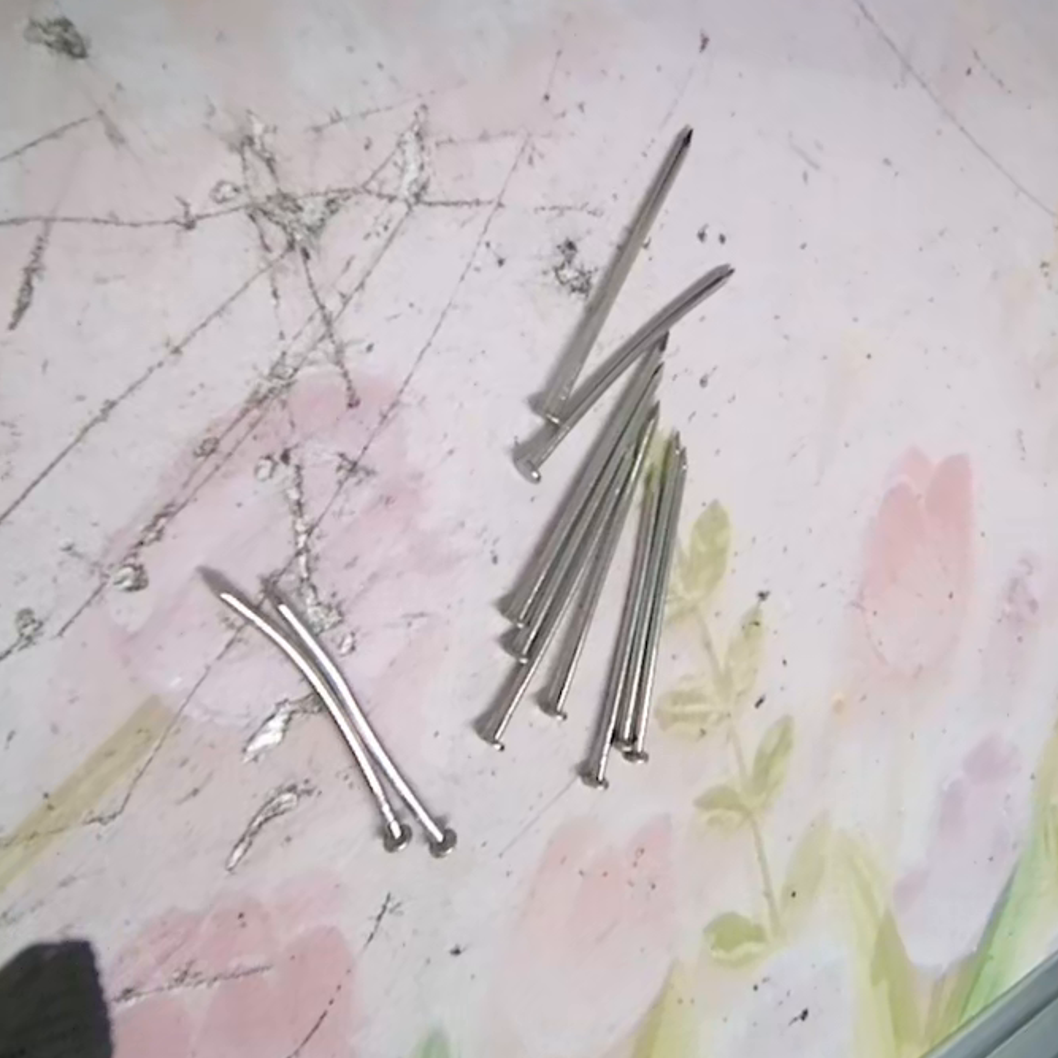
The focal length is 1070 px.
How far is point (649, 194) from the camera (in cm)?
25.4
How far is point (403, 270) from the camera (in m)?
0.223
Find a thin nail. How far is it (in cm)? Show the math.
Position in the image: (603, 297)
Opposite edges: (544, 415), (687, 128)
Size in the image = √((687 − 544)² + (415 − 128)²) = 321 px
Real size ≈ 7.3 cm
Distance from the camera = focal length × real size / size in the image = 1070 × 7.3 / 321 = 24.3 cm
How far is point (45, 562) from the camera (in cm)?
19.2
